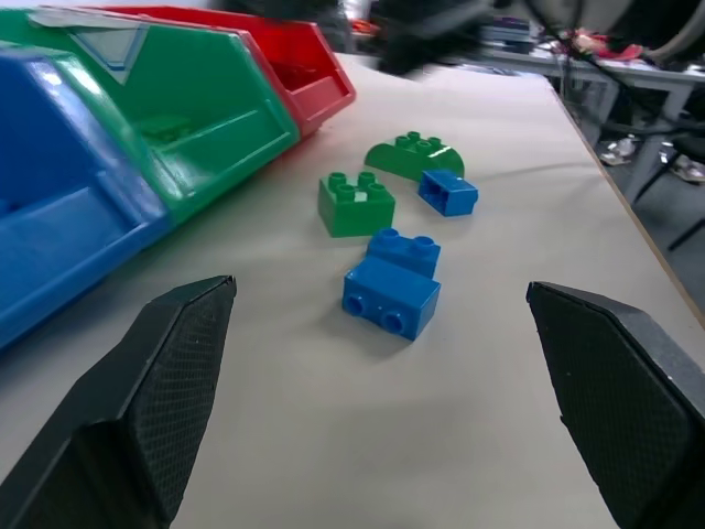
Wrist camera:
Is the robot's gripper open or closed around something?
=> The gripper is open, with its two jaws spread wide apart.
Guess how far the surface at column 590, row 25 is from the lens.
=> Roughly 29.7 centimeters.
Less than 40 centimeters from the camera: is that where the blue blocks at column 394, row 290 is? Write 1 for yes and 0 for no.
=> 1
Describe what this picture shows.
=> A robot gripper's two black jaws point toward a few green and blue toy bricks on a pale table, with blue, green and red plastic bins at the left.
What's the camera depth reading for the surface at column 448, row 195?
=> Roughly 25.0 centimeters.
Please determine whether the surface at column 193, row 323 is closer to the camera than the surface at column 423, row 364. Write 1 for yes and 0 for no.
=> 1
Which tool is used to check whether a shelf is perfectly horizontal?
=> A spirit level
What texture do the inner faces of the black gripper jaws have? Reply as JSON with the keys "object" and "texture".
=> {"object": "gripper jaws", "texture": "fine grid-like texture"}
